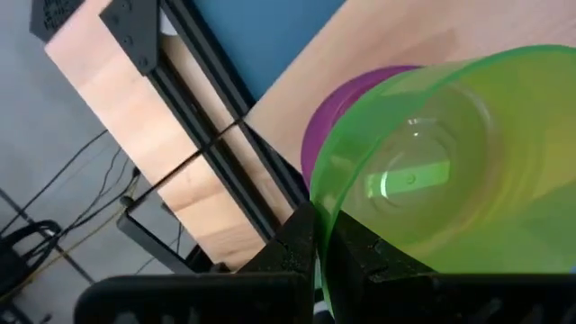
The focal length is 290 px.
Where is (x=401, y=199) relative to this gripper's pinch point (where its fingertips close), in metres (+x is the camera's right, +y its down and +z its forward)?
(0.044, -0.002, 0.033)

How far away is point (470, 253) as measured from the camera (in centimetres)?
13.4

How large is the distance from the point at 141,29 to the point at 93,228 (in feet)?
5.03

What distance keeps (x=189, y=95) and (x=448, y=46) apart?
0.22m

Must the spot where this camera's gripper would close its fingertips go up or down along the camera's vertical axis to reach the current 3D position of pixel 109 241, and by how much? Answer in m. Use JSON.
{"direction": "down", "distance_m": 0.382}

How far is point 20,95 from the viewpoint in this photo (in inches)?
50.27

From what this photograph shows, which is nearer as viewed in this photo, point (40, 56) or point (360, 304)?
point (360, 304)

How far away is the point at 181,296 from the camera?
0.114 ft

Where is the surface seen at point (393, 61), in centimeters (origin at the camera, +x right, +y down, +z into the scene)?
(6.7, -6.7, 18.7)

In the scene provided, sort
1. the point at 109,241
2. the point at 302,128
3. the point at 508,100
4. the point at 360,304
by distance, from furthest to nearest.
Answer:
the point at 109,241
the point at 302,128
the point at 508,100
the point at 360,304

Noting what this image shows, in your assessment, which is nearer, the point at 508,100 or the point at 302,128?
the point at 508,100

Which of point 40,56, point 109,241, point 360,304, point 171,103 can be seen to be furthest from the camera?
point 109,241

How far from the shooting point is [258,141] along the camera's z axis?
0.901 feet

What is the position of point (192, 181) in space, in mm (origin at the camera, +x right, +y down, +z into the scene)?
(-113, 19, 335)

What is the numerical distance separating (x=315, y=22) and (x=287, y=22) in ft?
0.07

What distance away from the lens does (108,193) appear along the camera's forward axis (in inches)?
53.38

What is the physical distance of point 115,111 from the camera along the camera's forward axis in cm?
31.5

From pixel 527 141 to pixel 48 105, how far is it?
5.400ft

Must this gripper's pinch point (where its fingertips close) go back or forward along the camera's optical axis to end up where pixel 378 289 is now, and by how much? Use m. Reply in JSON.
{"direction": "back", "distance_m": 0.056}

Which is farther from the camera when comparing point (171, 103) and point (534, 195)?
point (171, 103)

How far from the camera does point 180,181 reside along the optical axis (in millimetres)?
339

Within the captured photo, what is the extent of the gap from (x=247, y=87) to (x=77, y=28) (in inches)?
7.04

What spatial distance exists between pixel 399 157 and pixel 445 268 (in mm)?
55

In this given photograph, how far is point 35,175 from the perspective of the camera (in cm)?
147.1

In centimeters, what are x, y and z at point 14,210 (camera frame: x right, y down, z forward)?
(-152.4, 25.1, 159.4)

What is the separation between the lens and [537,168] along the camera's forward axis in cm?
12.4

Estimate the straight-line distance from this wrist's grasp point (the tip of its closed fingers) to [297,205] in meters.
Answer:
0.19
